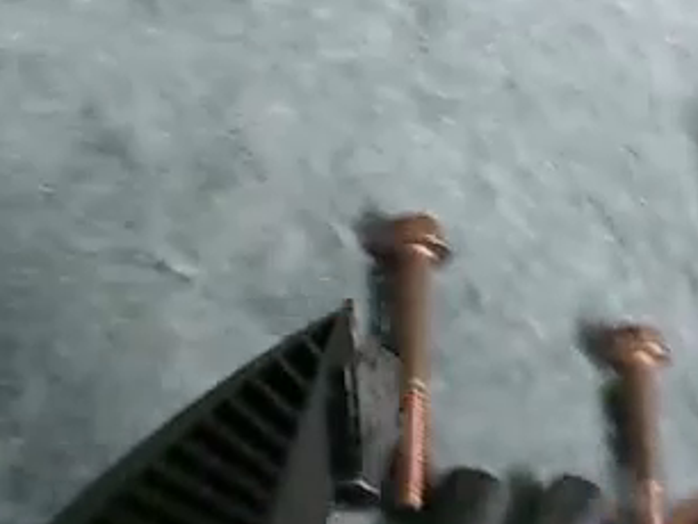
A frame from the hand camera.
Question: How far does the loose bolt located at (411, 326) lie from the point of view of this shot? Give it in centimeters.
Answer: Estimated at 24.7 centimeters.

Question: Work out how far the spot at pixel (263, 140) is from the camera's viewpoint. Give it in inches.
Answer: Somewhere near 10.3 inches.

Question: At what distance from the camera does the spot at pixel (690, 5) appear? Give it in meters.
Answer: Estimated at 0.395 meters.

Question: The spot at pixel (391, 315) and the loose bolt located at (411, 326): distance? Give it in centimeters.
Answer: ~0.8 centimeters

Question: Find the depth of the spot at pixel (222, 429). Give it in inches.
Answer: Depth: 4.3 inches.

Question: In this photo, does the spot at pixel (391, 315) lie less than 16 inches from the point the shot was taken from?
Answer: yes

